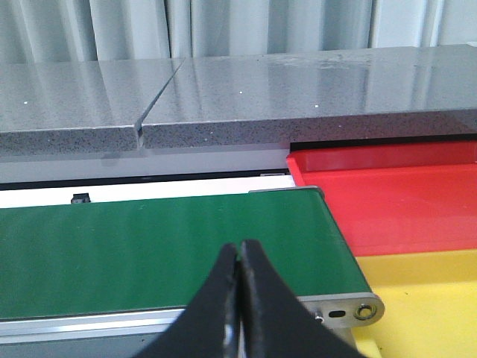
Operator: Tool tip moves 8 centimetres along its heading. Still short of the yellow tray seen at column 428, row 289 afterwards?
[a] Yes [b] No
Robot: a
